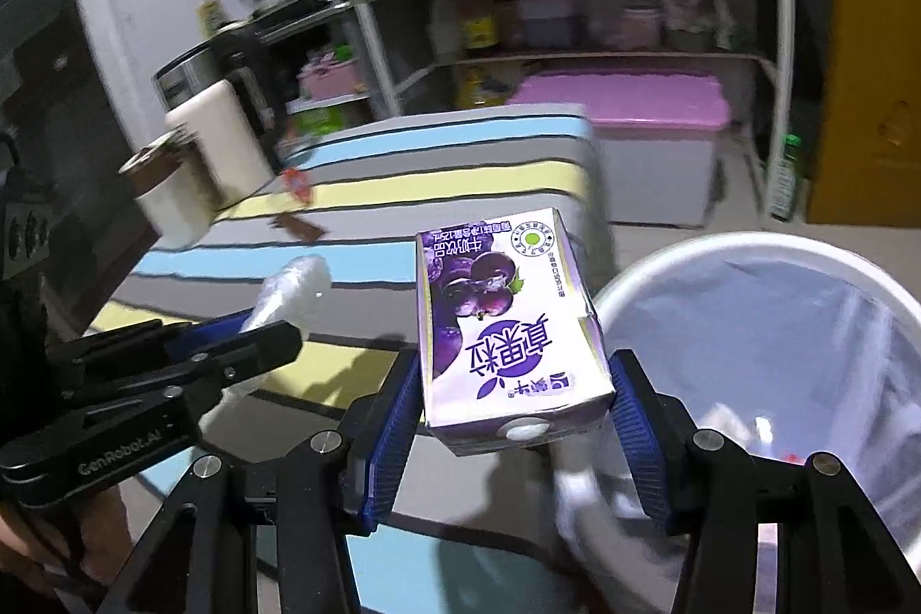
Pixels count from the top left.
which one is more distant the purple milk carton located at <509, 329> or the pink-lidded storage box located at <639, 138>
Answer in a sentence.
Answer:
That's the pink-lidded storage box.
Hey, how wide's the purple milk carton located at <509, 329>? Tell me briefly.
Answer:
Somewhere near 4.9 centimetres.
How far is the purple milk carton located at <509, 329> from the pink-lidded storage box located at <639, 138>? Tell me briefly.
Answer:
About 84.9 centimetres apart.
